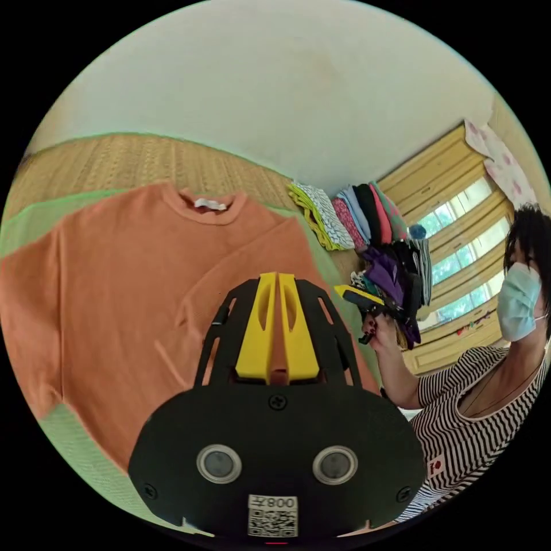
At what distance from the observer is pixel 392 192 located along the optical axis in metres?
1.139

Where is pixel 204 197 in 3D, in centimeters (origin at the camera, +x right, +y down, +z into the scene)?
(-17.5, -20.0, 33.7)

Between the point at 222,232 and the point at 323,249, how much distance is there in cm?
45.0

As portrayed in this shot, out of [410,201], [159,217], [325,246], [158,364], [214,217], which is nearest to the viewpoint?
[158,364]

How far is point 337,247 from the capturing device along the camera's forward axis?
64.3cm

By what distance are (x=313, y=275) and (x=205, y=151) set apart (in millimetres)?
558

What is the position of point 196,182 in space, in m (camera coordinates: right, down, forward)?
(-0.214, -0.259, 0.350)

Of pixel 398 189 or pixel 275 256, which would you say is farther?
pixel 398 189

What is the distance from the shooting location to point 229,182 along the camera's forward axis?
0.440 m

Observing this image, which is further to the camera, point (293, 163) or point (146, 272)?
point (293, 163)

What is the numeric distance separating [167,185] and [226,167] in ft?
0.924

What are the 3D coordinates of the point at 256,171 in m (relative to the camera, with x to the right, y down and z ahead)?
(-0.089, -0.456, 0.589)

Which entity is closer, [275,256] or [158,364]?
[158,364]

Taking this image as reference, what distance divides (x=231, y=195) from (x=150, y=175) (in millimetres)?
219

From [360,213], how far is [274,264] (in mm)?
860

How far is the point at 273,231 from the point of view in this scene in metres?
0.445

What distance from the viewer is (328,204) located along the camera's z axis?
2.780 feet

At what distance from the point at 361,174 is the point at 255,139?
0.972m

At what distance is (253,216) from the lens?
0.416 meters

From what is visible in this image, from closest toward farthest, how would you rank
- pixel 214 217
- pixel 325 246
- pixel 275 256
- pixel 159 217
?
pixel 159 217
pixel 214 217
pixel 275 256
pixel 325 246

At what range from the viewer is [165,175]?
0.943 feet

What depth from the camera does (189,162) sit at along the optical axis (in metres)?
0.354

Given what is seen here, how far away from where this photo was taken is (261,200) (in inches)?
20.33
